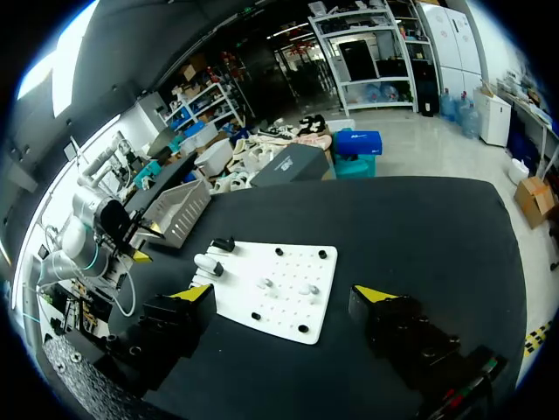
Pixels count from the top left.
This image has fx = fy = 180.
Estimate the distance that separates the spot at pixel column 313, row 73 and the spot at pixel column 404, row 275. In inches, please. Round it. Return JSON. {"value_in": 159}
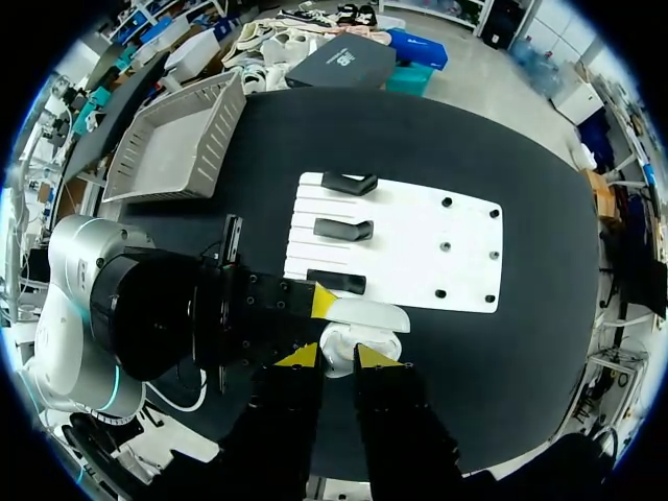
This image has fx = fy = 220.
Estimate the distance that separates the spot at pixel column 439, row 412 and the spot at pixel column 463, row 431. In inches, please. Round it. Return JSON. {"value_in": 3}
